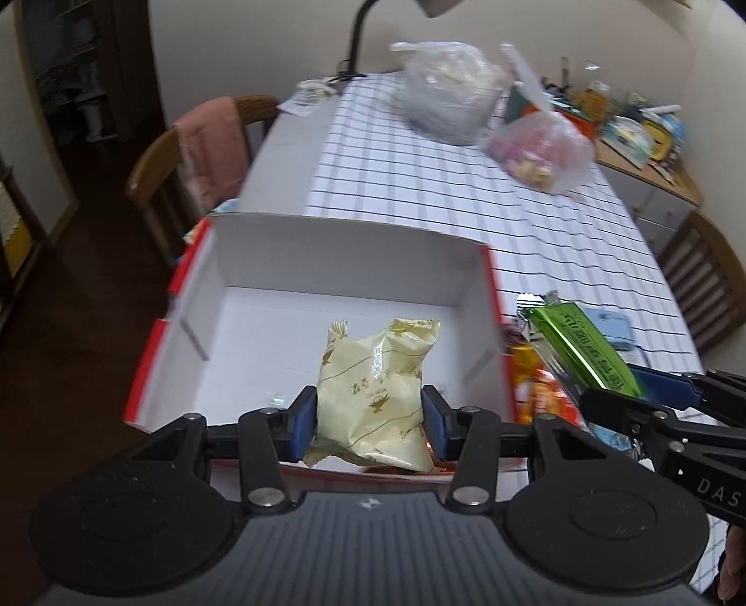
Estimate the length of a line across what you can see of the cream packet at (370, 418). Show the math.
Physical size ≈ 5.1 cm
Opposite edges: (368, 465), (374, 335)
Apparent size = √((374 − 368)² + (465 − 335)²) = 130 px
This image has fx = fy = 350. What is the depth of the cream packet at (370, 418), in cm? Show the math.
Distance from the camera = focal length × physical size / apparent size = 350 × 5.1 / 130 = 13.7 cm
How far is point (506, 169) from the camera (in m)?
0.606
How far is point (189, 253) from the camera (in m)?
0.276
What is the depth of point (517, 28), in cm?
69.3
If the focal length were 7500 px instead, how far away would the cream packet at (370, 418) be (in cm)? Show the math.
Distance from the camera = focal length × physical size / apparent size = 7500 × 5.1 / 130 = 294.2 cm
